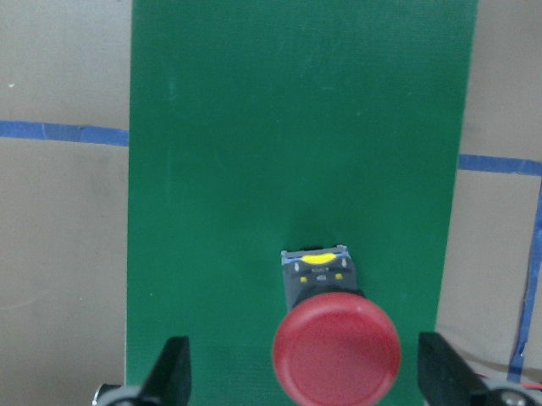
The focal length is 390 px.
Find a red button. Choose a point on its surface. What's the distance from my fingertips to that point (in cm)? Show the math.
Where the fingertips would meet: pixel (301, 344), depth ≈ 16.0 cm
Red button: pixel (335, 347), depth ≈ 15.0 cm
Forward = object depth − fingertip depth = 15.0 − 16.0 = -1.0 cm
Right of the fingertips ≈ 1.2 cm
Down from the fingertips ≈ -0.3 cm
Distance = √(forward² + right² + down²) = √((-1.0)² + 1.2² + (-0.3)²) = 1.6 cm
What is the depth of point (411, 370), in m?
0.193
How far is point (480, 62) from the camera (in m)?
0.245
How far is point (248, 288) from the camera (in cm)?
18.6
